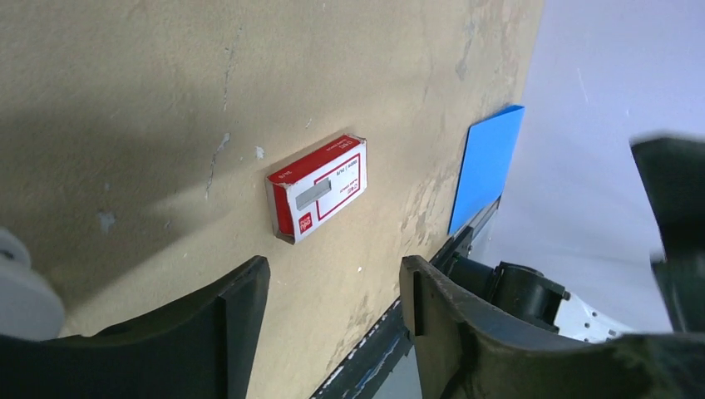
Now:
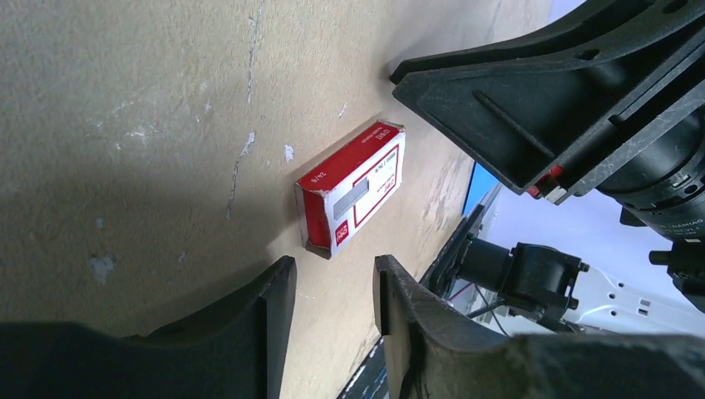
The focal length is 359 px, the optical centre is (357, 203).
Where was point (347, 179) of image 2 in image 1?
[308, 176]
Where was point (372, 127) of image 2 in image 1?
[338, 139]
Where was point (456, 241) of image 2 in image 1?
[442, 258]
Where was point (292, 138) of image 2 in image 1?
[262, 141]
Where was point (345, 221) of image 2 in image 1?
[308, 213]
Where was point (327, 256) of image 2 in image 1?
[292, 242]
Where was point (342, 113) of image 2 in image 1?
[309, 125]
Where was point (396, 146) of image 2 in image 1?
[358, 155]
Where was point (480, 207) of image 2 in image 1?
[469, 228]
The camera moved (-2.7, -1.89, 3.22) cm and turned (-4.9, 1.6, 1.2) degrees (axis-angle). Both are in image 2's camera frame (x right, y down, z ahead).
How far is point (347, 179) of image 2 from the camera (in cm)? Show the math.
In image 1: (308, 176)
Lens distortion: small
Without the rotation = (308, 176) rotated by (4.9, -1.6, -1.2) degrees = (296, 146)
Parallax in x = 296 − 347 = -51 px
Pixels from centre = 296 − 357 = -61 px
Depth = (focal length × move right − pixels from centre × move ahead) / parallax = (359 × (-2.7) − (-61) × 3.22) / (-51) = (-969.3 − (-196.42)) / (-51) = -772.88 / (-51) = 15.2 cm
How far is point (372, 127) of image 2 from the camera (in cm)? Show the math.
In image 1: (338, 139)
Lens distortion: small
Without the rotation = (338, 139) rotated by (4.9, -1.6, -1.2) degrees = (326, 107)
Parallax in x = 326 − 372 = -46 px
Pixels from centre = 326 − 357 = -31 px
Depth = (focal length × move right − pixels from centre × move ahead) / parallax = (359 × (-2.7) − (-31) × 3.22) / (-46) = (-969.3 − (-99.82)) / (-46) = -869.48 / (-46) = 18.9 cm
